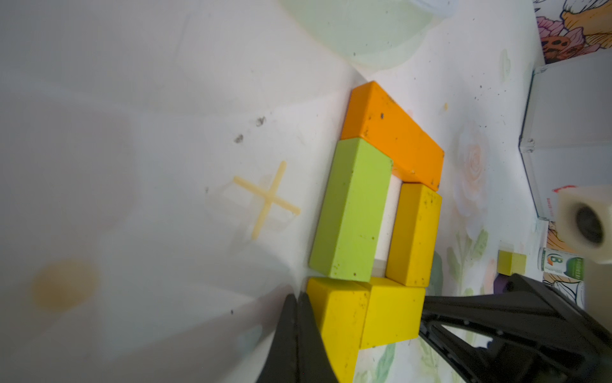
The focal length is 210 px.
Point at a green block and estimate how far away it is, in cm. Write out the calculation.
Location: (343, 253)
Endpoints: (338, 278), (365, 141)
Span in the image = √((365 - 338)² + (278 - 141)²) = 140 px
Physical span ≈ 5.9 cm
Distance from the camera = focal length × physical span / span in the image = 210 × 5.9 / 140 = 8.8 cm
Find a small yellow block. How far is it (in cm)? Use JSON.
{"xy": [338, 298], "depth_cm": 9.6}
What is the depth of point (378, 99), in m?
0.106
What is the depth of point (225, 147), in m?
0.077
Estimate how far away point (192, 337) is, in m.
0.074
